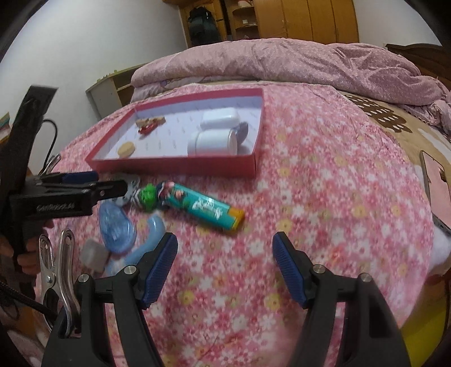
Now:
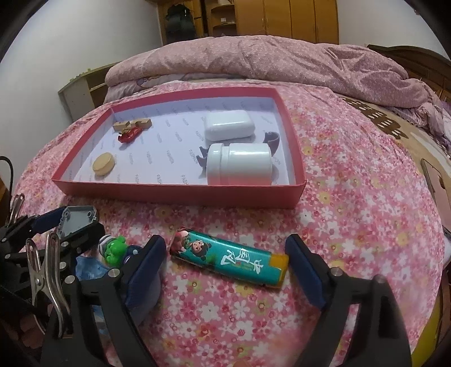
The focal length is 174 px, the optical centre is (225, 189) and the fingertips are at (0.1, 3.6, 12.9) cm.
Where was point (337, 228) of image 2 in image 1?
[290, 195]
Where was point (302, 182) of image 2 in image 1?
[252, 154]
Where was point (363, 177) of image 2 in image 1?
[325, 156]
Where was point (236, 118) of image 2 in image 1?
[226, 114]
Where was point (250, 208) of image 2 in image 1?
[221, 176]
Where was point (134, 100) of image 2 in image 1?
[154, 101]
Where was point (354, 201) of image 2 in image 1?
[308, 174]
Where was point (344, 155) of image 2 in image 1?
[308, 138]
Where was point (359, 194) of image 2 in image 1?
[314, 168]
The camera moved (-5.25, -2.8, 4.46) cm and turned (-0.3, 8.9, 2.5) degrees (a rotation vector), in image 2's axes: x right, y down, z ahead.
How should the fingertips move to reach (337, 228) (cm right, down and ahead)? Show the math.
In image 1: (290, 195)
Lens distortion: too large to triangulate
Estimated depth ≈ 11.3 cm
Right of the camera ≈ 8.7 cm
Down from the camera ≈ 3.0 cm
From the fingertips = (right, down, depth) − fingertips = (8.7, 3.0, 11.3) − (0.1, 3.6, 12.9) = (8.6, -0.6, -1.6) cm
If I closed now, would that point be between the fingertips? no
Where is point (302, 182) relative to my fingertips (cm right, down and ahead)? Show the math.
In image 1: (252, 154)
Lens distortion: small
With the camera's turn undone = (252, 154) rotated by (0.3, -8.9, -2.5) degrees = (223, 153)
Parallax in x = 223 − 302 = -79 px
Pixels from centre = 223 − 225 = -2 px
Depth = (focal length × move right − pixels from centre × move ahead) ÷ parallax = (174 × (-5.25) − (-2) × 4.46) ÷ (-79) = (-913.5 − (-8.92)) ÷ (-79) = -904.58 ÷ (-79) = 11.5 cm
Right of the camera ≈ 5.5 cm
Down from the camera ≈ -0.5 cm
From the fingertips = (right, down, depth) − fingertips = (5.5, -0.5, 11.5) − (0.1, 3.6, 12.9) = (5.4, -4.1, -1.4) cm
If I closed now, would that point be between the fingertips? no
